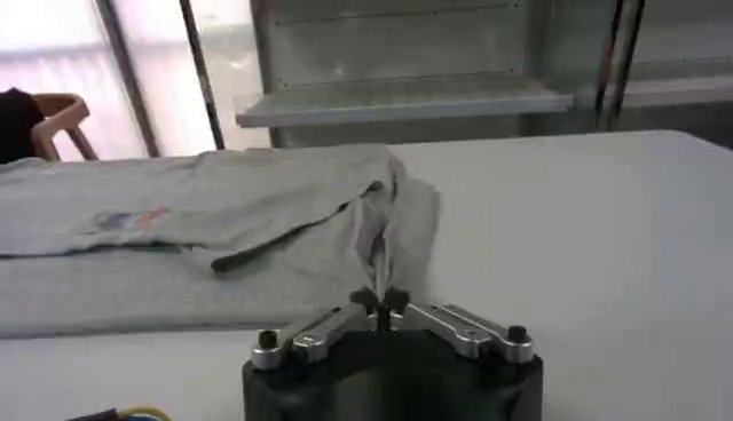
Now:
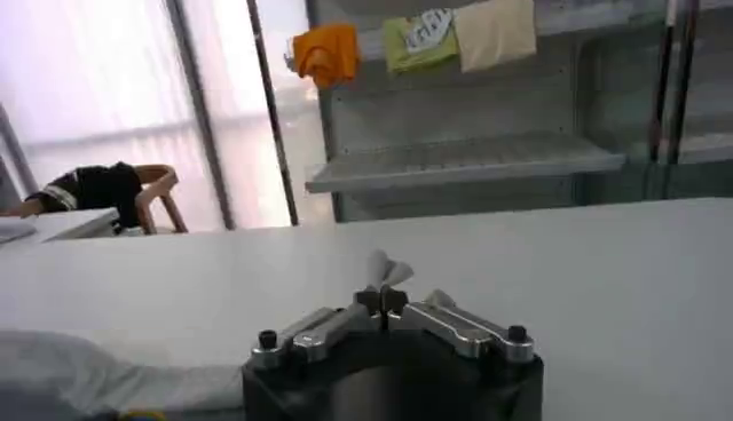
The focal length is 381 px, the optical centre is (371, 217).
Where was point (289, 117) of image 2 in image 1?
[219, 41]
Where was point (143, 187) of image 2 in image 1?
[45, 117]
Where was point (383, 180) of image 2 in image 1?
[323, 114]
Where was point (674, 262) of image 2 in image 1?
[624, 191]
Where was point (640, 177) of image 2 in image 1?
[586, 118]
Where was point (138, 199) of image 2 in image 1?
[35, 130]
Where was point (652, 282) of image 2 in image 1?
[603, 210]
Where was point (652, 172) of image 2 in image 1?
[597, 113]
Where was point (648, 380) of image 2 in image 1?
[600, 313]
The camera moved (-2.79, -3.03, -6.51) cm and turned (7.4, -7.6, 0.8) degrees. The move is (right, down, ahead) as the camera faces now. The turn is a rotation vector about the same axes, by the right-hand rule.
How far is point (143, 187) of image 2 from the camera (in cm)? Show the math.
In image 1: (45, 117)
Lens distortion: small
Corrected for the turn = (45, 117) rotated by (-7.4, 7.6, -0.8) degrees = (129, 179)
Disparity in x = 129 - 143 = -14 px
Pixels from centre = 129 - 371 = -242 px
Depth = (focal length * move right - pixels from centre * move ahead) / disparity = (381 * (-2.79) - (-242) * (-6.51)) / (-14) = (-1062.99 - 1575.42) / (-14) = -2638.41 / (-14) = 188.5 cm
